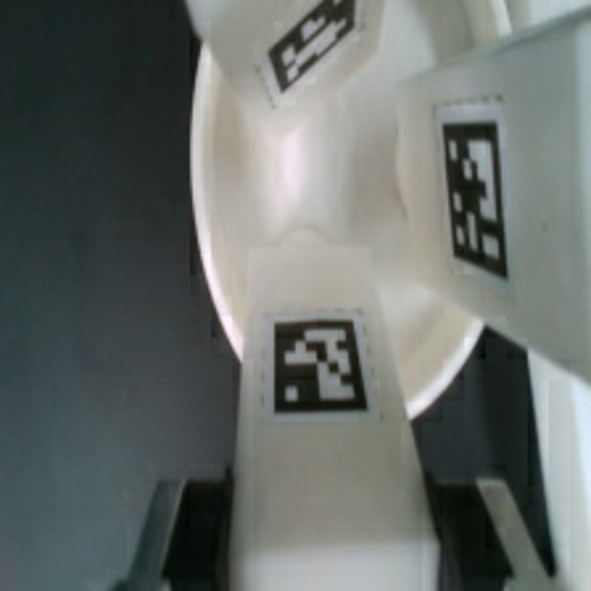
depth from camera for the point at column 563, row 225
[A] 0.036 metres
[B] 0.077 metres
Answer: B
Tell me the distance from the viewpoint to the seat located at column 265, row 186.
[A] 0.154 metres
[B] 0.500 metres
[C] 0.278 metres
Answer: A
Checking: how far is the point at column 402, row 323 from my camera right now?
[A] 0.160 metres
[B] 0.307 metres
[C] 1.125 metres
[D] 0.588 metres
Answer: A
How far off is the point at column 162, row 138 from whoever took this picture?
[A] 0.106 metres
[B] 0.159 metres
Answer: B
I'm trying to tell which is farther from the camera, the point at column 452, row 333 or the point at column 233, row 25.
[A] the point at column 233, row 25
[B] the point at column 452, row 333
Answer: B
how far the seat located at column 265, row 186 from the point at column 233, row 25
[A] 0.032 metres
[B] 0.051 metres
[C] 0.080 metres
[D] 0.127 metres
Answer: C
Can you tell if the point at column 426, row 375 is more than 0.2 metres away from the camera?
[A] No
[B] Yes
Answer: A
The point at column 43, row 215 — depth?
[A] 0.085 metres
[B] 0.044 metres
[C] 0.163 metres
[D] 0.023 metres
Answer: C
